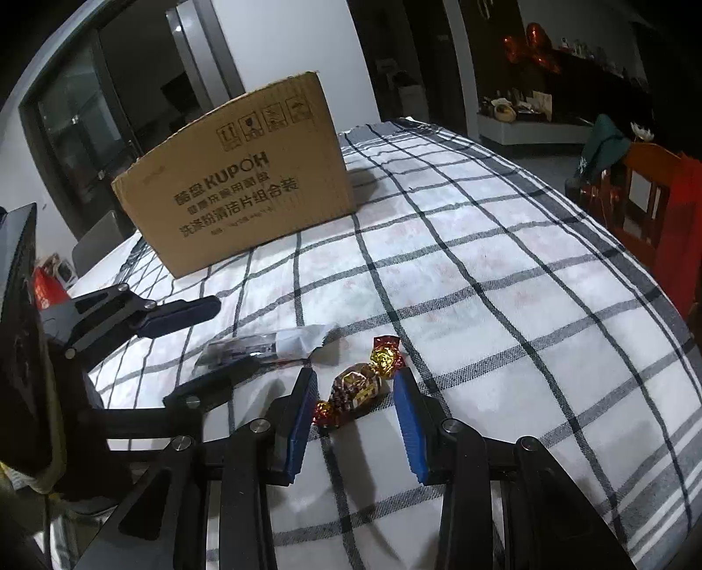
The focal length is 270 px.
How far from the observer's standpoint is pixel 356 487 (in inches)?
4.33

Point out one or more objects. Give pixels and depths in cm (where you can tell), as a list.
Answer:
- checked tablecloth (483, 263): 18.3 cm
- brown cardboard box (246, 189): 22.4 cm
- gold-and-red wrapped candy (358, 386): 12.8 cm
- long clear-and-white snack packet (268, 344)

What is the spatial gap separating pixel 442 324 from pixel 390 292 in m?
0.045

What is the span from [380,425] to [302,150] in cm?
22.1

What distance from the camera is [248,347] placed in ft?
0.543

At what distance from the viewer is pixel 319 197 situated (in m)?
0.248

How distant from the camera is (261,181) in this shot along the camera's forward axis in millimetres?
222

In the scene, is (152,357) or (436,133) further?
(436,133)

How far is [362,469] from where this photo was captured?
4.55 inches

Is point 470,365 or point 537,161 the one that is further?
point 537,161

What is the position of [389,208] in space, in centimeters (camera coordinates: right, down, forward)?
(3.5, -9.5, 26.2)

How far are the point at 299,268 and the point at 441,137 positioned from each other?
0.371 meters

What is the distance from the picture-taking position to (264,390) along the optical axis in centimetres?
15.9

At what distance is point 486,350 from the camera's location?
14.0cm

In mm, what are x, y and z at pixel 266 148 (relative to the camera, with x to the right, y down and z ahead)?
(-77, -134, 200)

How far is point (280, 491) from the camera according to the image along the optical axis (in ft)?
0.374

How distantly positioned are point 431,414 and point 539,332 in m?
0.100

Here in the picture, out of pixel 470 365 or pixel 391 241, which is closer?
pixel 470 365
